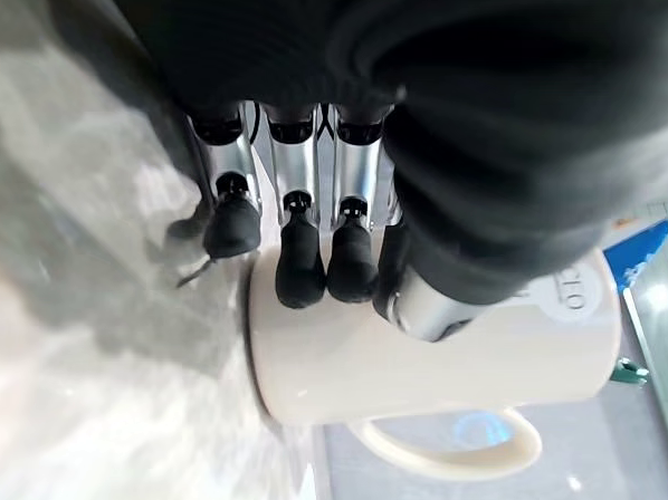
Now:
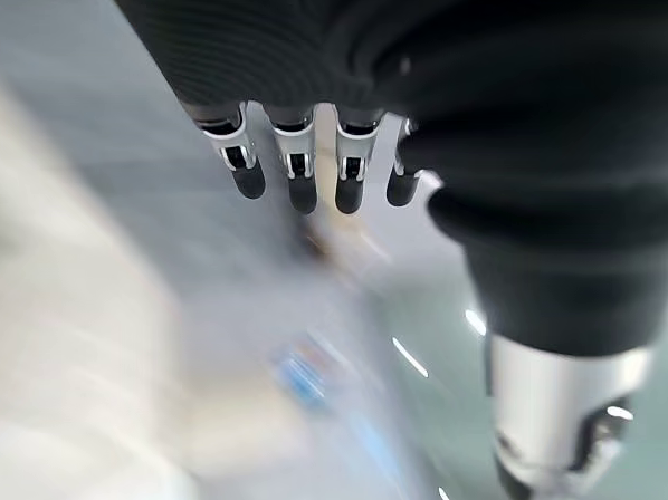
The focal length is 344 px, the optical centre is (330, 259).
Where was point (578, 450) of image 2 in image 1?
on the gripper
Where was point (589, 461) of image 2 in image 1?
on the gripper
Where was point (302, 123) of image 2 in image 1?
on the gripper
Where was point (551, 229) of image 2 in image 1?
on the gripper
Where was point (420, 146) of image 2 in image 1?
on the gripper
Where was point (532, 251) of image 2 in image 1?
on the gripper
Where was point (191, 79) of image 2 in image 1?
on the gripper
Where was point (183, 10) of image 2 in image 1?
on the gripper
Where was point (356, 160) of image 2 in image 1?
on the gripper
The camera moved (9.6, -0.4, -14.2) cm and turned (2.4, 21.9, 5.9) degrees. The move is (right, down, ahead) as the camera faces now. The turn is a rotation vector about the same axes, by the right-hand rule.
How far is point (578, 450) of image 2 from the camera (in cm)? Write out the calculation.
In image 1: it moves with the camera, so can't triangulate
Estimated depth ≈ 8.7 cm
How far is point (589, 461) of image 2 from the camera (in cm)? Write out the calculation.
In image 1: it moves with the camera, so can't triangulate
Estimated depth ≈ 8.7 cm
